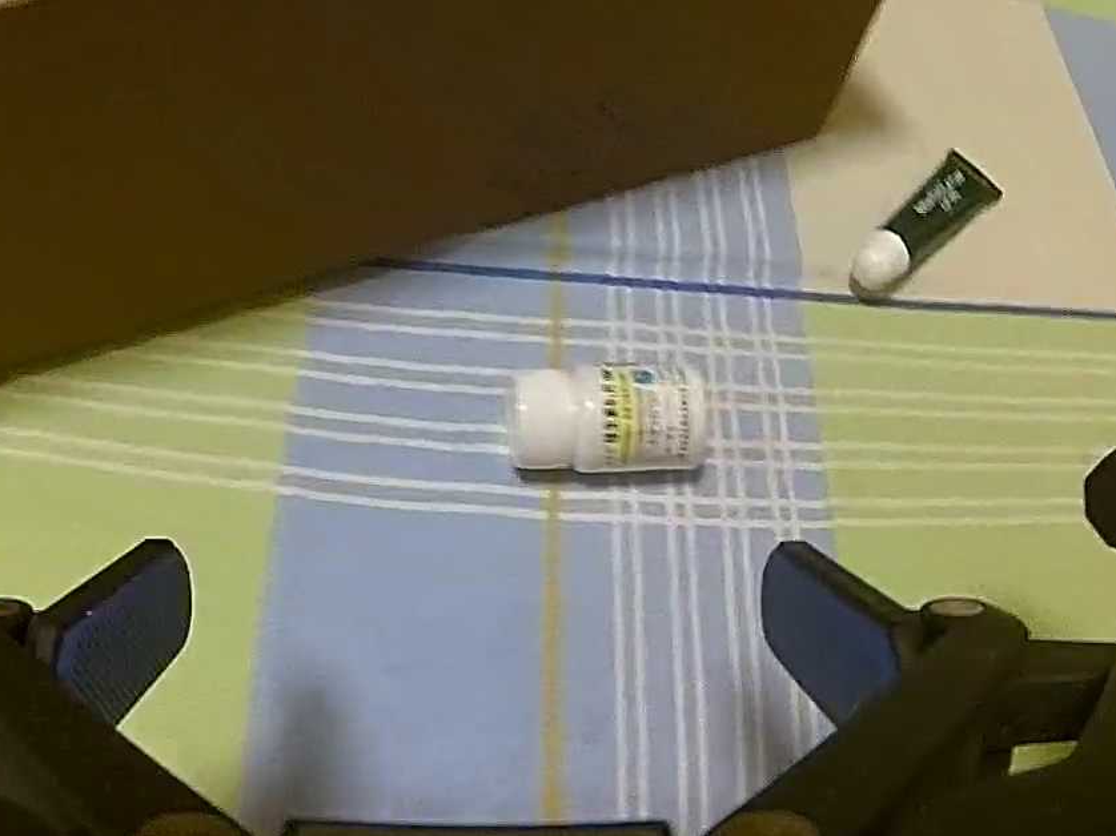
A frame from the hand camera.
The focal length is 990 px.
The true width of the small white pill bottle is 26 mm.
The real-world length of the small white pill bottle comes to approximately 49 mm.
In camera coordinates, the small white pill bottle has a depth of 235 mm.
